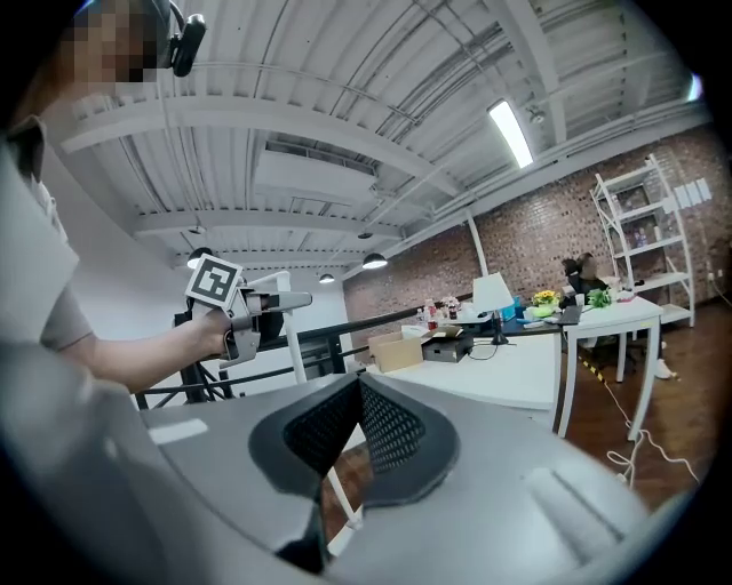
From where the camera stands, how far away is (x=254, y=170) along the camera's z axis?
1797mm

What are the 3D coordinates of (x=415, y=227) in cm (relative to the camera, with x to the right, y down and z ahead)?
(138.7, -152.9, 418.8)

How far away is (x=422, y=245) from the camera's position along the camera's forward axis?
158.45 inches

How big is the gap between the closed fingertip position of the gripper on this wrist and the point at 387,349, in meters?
0.738

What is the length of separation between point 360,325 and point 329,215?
2.698 m

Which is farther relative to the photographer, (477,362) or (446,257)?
(446,257)

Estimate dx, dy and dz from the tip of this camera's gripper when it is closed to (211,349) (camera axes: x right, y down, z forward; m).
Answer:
(-0.214, 0.038, 0.091)

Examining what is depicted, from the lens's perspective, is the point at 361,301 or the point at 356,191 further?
the point at 361,301

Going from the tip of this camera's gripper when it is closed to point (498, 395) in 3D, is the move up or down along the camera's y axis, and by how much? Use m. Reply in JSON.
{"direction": "down", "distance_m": 0.265}

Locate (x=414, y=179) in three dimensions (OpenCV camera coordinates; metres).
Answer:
(0.888, -1.806, 2.556)

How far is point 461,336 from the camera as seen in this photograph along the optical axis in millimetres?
827

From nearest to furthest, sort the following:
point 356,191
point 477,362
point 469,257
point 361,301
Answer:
point 477,362 → point 356,191 → point 469,257 → point 361,301

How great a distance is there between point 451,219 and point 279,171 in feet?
10.651

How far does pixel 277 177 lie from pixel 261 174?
0.188 meters

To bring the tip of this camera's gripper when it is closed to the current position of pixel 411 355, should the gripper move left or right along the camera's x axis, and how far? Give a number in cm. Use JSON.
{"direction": "right", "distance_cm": 25.3}

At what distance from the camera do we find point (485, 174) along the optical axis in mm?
2458

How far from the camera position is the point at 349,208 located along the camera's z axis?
3.234m

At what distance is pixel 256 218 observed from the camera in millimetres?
2584

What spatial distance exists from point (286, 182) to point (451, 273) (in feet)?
11.249

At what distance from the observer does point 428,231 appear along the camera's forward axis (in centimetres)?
377.9

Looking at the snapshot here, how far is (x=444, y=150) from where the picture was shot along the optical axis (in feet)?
6.424

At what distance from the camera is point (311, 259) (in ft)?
16.566

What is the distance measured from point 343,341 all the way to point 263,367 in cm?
328.4

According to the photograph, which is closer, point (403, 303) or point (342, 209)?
point (342, 209)

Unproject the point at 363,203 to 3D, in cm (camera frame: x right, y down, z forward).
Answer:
(2.9, -162.4, 315.8)

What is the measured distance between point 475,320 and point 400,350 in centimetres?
69.6

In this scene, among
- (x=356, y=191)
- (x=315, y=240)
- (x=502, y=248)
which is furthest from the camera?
(x=315, y=240)
